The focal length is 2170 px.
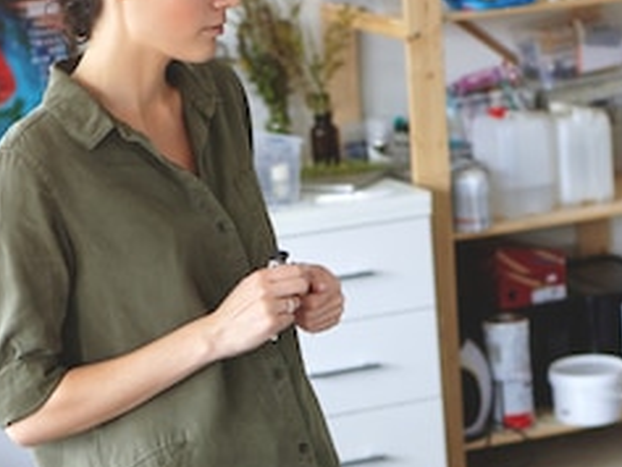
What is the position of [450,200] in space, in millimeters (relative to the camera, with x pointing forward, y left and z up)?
(4792, -307, 72)

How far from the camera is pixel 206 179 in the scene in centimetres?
245

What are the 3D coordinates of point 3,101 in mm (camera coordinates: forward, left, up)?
(4760, 671, 289)

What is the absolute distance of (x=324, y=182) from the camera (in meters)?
4.82

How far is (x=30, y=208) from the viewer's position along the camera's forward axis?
89.4 inches

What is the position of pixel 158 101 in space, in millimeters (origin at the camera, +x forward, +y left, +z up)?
(2436, 170, 148)

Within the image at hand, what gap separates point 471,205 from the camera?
4.85m

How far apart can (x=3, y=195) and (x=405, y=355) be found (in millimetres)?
2508

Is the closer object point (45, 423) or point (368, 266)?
point (45, 423)

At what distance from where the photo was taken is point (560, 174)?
16.4 ft

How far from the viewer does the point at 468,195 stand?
15.9 ft

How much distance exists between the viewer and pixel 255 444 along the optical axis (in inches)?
93.3

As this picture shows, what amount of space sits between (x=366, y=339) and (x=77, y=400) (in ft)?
7.94

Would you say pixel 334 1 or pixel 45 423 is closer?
pixel 45 423

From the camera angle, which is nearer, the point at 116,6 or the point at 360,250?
the point at 116,6

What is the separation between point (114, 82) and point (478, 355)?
8.92ft

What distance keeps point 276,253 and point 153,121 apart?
20 cm

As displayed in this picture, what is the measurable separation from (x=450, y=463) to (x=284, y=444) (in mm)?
2515

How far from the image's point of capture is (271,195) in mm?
4689

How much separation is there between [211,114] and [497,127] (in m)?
2.50

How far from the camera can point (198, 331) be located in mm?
2282
